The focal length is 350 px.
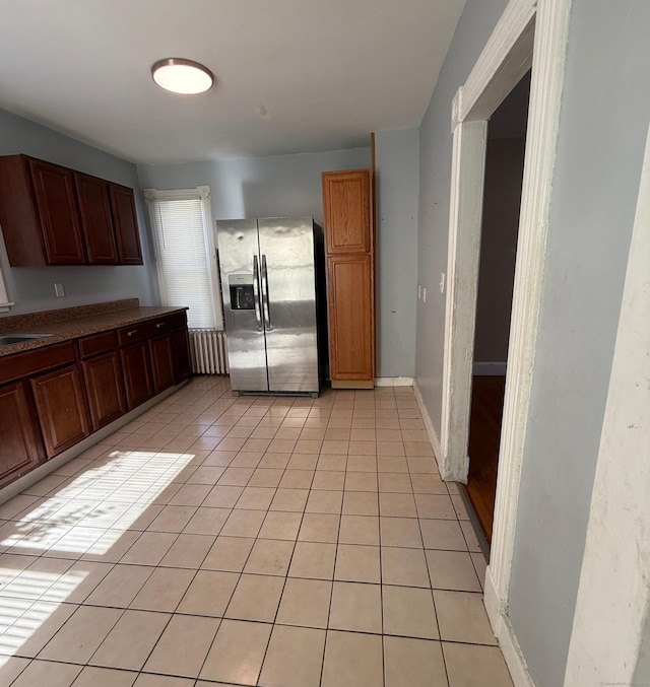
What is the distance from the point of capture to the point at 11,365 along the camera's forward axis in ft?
6.82

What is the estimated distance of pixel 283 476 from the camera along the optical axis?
226cm

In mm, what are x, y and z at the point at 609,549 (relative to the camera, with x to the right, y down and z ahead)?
(525, 380, 643)

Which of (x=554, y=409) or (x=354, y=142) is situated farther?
(x=354, y=142)

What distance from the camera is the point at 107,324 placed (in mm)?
2842

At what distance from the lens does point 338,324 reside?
356cm

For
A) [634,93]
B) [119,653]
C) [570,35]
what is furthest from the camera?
[119,653]

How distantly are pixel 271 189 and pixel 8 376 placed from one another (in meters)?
3.03

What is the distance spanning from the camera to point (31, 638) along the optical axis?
1.32 meters

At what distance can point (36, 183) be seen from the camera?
8.61ft

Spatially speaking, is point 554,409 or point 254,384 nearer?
point 554,409

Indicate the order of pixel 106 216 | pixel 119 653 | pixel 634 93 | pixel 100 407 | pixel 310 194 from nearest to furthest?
pixel 634 93
pixel 119 653
pixel 100 407
pixel 106 216
pixel 310 194

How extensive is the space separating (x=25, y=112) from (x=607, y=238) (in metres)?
3.86

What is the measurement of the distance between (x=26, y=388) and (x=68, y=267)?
1.50m

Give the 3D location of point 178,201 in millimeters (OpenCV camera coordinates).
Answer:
(-1758, -1704, 4180)

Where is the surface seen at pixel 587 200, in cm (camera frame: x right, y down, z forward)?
(58, -32, 77)

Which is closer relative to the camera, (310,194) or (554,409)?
(554,409)

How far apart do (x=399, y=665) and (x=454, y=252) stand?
1.80m

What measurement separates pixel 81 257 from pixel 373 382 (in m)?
2.95

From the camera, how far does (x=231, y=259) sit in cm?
339

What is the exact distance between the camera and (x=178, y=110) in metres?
2.70

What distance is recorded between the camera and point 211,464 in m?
2.44

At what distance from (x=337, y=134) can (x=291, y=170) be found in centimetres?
75
